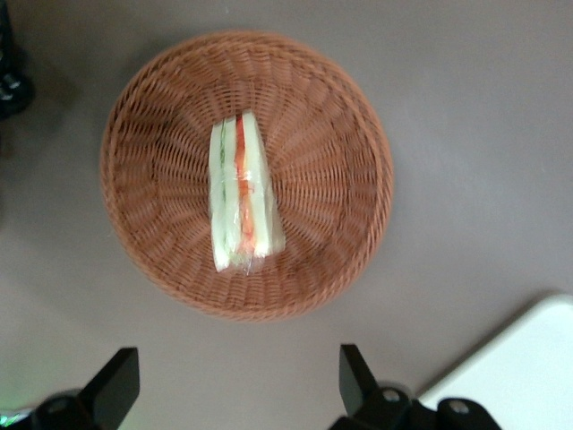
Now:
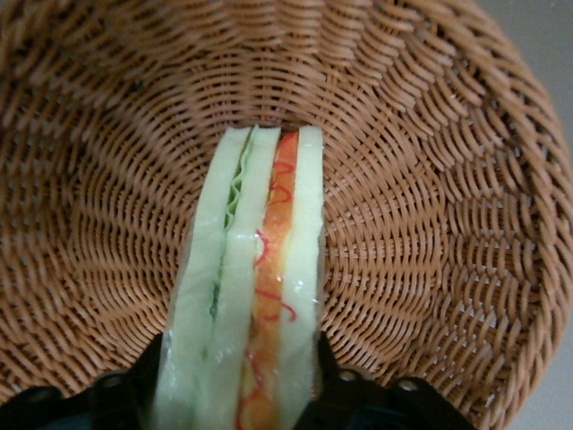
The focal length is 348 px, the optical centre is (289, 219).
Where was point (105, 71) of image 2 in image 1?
[151, 124]
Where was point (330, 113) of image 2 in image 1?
[258, 102]
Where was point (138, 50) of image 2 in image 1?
[162, 109]
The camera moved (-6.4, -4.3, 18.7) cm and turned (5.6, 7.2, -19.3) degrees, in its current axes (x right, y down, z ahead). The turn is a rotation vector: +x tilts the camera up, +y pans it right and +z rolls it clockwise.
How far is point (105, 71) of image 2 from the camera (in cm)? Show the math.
In image 1: (151, 124)
Lens distortion: small
Corrected for the turn = (151, 124) rotated by (-5.6, -7.2, 19.3) degrees = (139, 107)
Parallax in y = 107 − 71 = 36 px
Pixels from centre = 107 − 219 = -112 px
Depth = (focal length × move down − pixels from centre × move ahead) ÷ parallax = (348 × (-4.3) − (-112) × 18.7) ÷ 36 = (-1496.4 − (-2094.4)) ÷ 36 = 598 ÷ 36 = 16.6 cm
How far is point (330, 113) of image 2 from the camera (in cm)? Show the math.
In image 1: (258, 102)
Lens distortion: small
Corrected for the turn = (258, 102) rotated by (-5.6, -7.2, 19.3) degrees = (250, 126)
Parallax in x = 250 − 330 = -80 px
Pixels from centre = 250 − 289 = -39 px
Depth = (focal length × move right − pixels from centre × move ahead) ÷ parallax = (348 × (-6.4) − (-39) × 18.7) ÷ (-80) = (-2227.2 − (-729.3)) ÷ (-80) = -1497.9 ÷ (-80) = 18.7 cm
